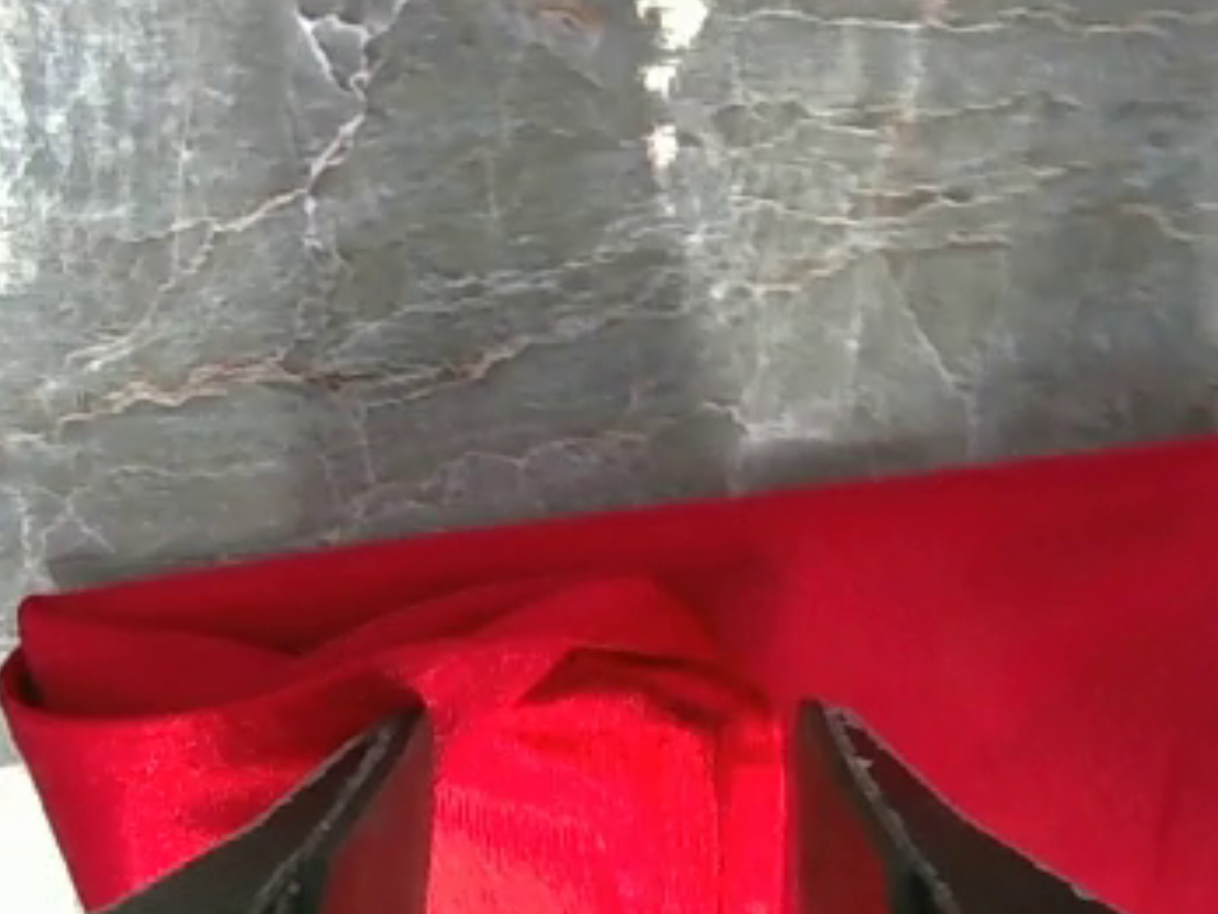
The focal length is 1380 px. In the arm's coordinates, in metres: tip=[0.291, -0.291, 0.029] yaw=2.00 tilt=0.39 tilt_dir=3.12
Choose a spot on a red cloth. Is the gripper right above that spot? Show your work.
Red cloth: pixel (1076, 639)
Where the gripper would land: (599, 709)
Offset right in the picture ≈ 0.062 m
Offset up in the picture ≈ -0.002 m
Picture right, in the arm's axes = (cos(yaw), sin(yaw)) = (cos(2.00), sin(2.00)) = (-0.416, 0.909)
Picture up, in the arm's axes = (-sin(yaw), cos(yaw)) = (-0.909, -0.416)
Move = offset right × picture right + offset up × picture up = 0.062 × (-0.416, 0.909) + (-0.002) × (-0.909, -0.416) = (-0.024, 0.057) m
Goal = tip + move = (0.291, -0.291) + (-0.024, 0.057) = (0.267, -0.234) m
Length of the move = √((-0.024)² + 0.057²) = 0.062 m
Lined up (within 0.02 m)? 0.062 ≥ 0.02, so no
